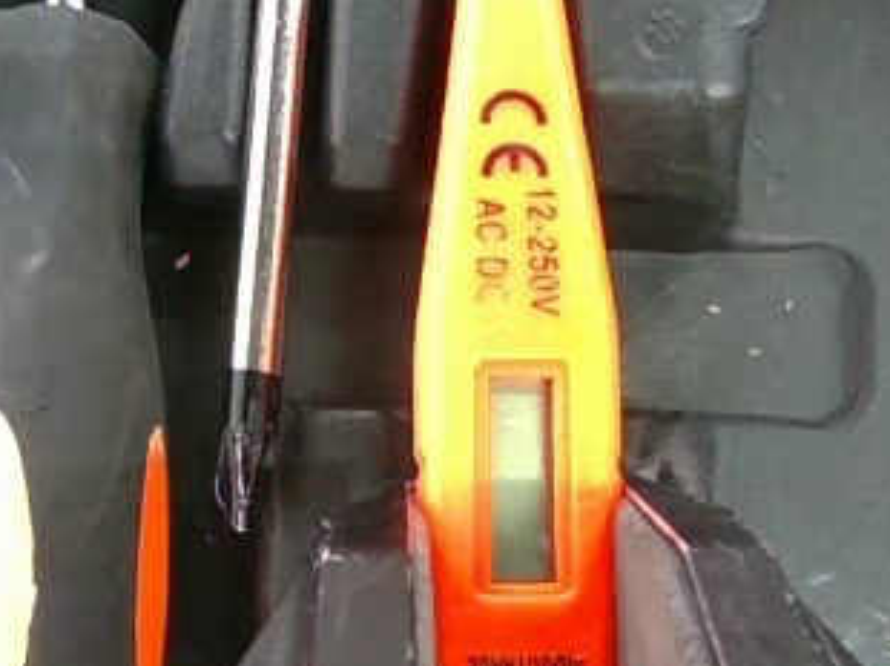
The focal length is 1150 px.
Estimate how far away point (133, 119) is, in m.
0.111
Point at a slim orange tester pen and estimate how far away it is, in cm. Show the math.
Pixel: (506, 317)
Endpoints: (415, 410), (622, 406)
Size in the image = √((622 − 415)² + (410 − 406)²) = 207 px
True size ≈ 1.7 cm
Depth = focal length × true size / size in the image = 1150 × 1.7 / 207 = 9.4 cm
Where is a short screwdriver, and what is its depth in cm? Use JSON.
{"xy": [33, 601], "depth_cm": 10.2}
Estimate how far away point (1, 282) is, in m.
0.106
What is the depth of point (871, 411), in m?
0.123
